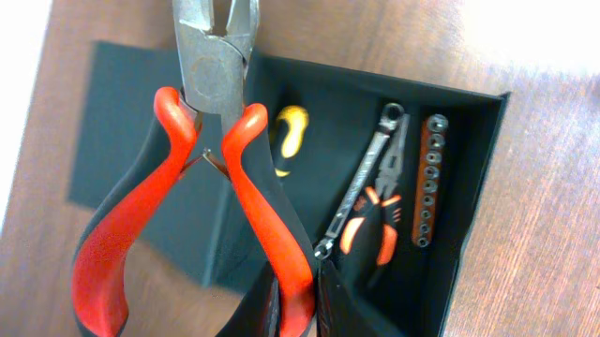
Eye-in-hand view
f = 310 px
point (551, 212) distance to camera (millimetres): 270
camera-to-point (473, 194) distance (millimetres): 212
shallower of point (443, 294) and point (414, 213): point (443, 294)
